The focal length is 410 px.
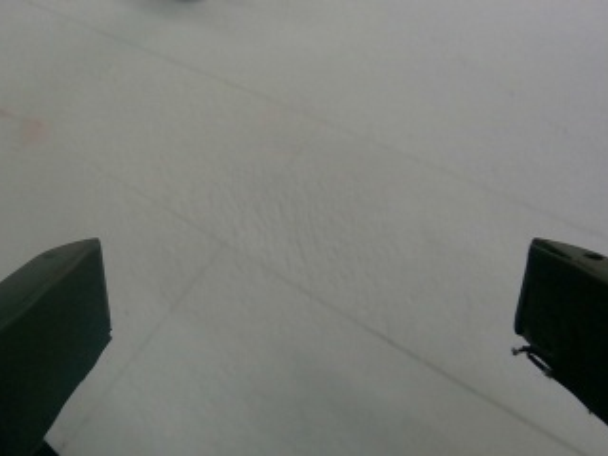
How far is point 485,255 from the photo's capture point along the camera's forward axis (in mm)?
191

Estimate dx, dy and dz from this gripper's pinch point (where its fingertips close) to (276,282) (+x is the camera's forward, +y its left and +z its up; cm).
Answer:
(7.5, 1.3, -1.6)

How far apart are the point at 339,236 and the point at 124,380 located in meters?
0.114

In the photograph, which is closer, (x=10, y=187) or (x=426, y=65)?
(x=10, y=187)

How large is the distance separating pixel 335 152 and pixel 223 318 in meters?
0.106

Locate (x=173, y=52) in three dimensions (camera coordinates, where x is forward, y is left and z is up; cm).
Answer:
(27.5, 8.9, 12.0)

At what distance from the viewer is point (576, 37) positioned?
0.859 feet

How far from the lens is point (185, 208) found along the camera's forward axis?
210 mm

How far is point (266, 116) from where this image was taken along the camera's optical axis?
0.787 ft

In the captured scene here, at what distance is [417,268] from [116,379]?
13.8cm

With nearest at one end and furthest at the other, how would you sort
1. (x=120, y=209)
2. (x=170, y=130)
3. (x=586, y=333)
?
(x=586, y=333) < (x=120, y=209) < (x=170, y=130)

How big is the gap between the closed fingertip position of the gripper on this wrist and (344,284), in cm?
7.7

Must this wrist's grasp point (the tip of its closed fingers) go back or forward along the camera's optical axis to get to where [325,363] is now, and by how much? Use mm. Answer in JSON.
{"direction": "forward", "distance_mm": 56}

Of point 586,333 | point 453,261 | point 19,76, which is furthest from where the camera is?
point 19,76

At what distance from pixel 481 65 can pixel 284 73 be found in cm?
11.8

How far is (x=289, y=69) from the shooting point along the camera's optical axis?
0.260m

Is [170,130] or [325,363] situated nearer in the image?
[325,363]

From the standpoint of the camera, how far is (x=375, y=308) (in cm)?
18.0

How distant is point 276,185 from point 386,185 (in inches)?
2.21

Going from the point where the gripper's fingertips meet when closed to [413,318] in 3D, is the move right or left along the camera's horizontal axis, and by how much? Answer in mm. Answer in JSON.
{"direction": "right", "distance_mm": 45}

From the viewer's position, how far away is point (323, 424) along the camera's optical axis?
0.515 ft

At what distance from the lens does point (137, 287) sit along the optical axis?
0.188 meters

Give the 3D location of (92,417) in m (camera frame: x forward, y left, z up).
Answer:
(0.159, 0.086, -0.077)

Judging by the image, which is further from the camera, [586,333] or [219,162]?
[219,162]

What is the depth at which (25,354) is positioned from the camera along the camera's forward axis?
60 millimetres

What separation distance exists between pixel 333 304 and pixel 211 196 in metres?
0.085

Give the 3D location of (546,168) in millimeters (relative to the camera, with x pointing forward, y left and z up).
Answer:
(214, -120, 30)
